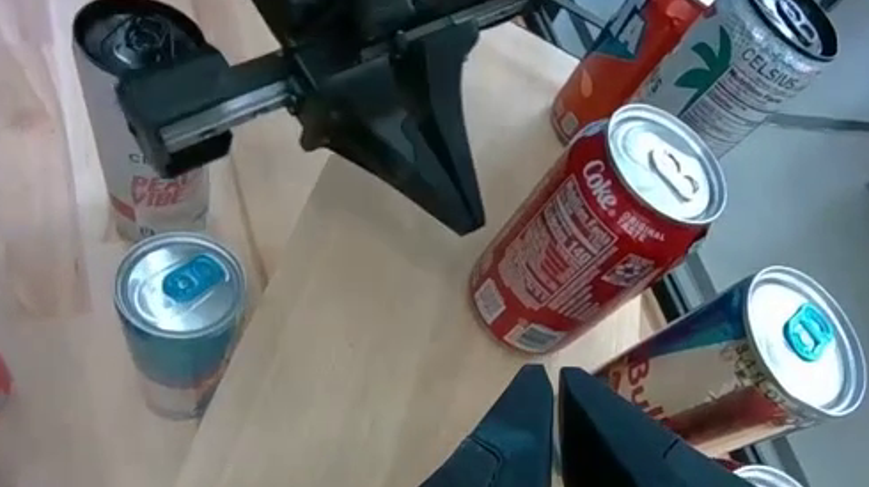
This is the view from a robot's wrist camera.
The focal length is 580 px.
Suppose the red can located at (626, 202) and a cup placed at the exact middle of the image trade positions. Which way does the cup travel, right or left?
Right.

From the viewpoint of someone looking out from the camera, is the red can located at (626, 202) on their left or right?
Right.

